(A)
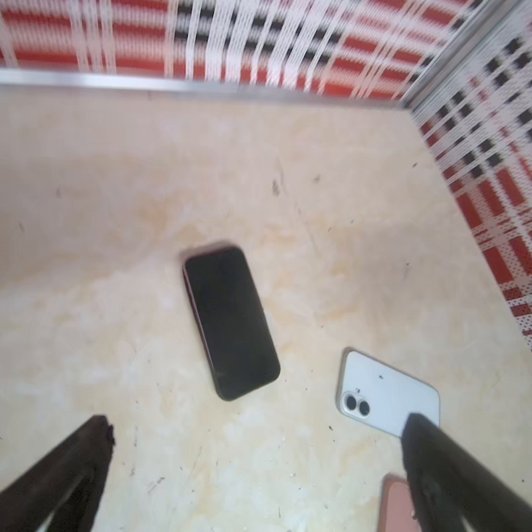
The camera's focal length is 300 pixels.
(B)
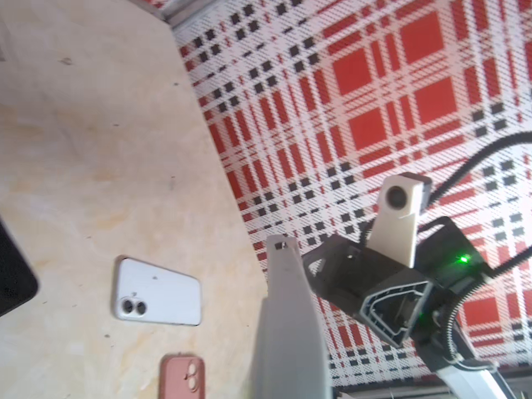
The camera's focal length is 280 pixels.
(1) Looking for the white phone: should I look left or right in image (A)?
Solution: right
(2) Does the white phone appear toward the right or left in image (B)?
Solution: left
